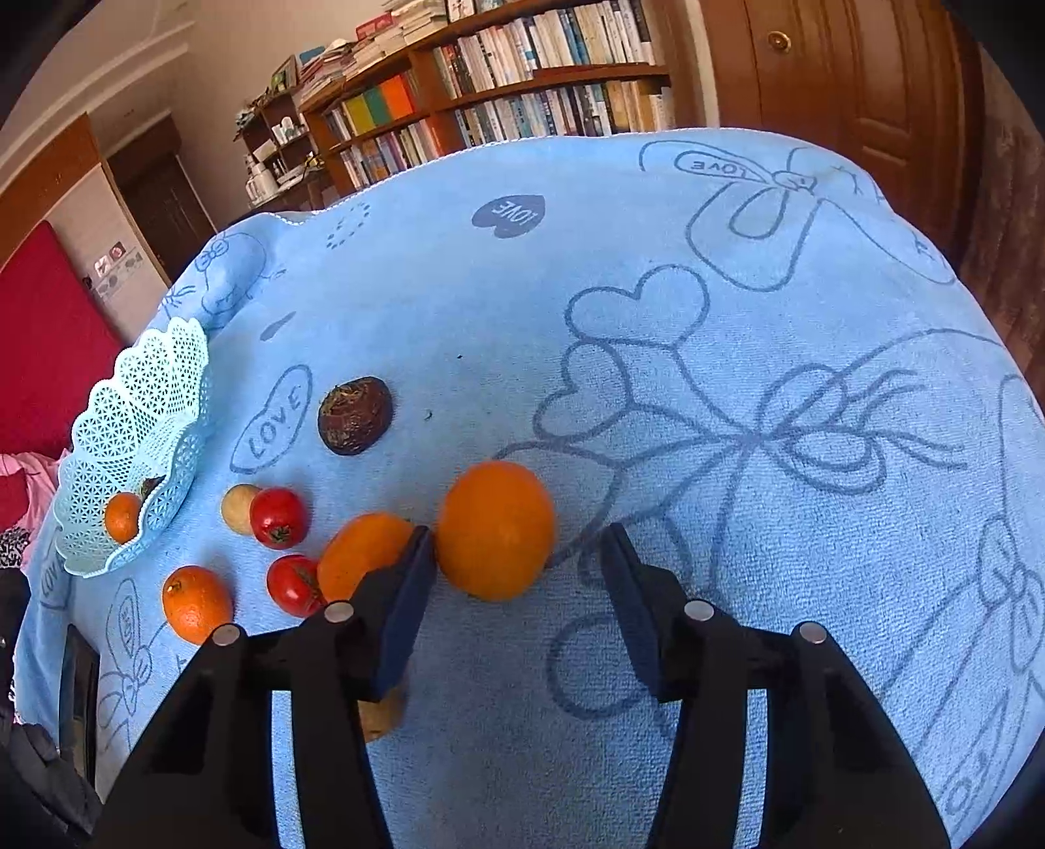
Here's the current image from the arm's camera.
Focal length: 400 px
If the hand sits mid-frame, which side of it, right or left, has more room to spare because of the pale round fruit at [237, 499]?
right
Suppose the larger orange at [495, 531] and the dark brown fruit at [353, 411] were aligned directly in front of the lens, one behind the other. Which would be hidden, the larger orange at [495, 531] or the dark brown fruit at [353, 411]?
the dark brown fruit
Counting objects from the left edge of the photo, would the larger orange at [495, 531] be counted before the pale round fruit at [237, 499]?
no
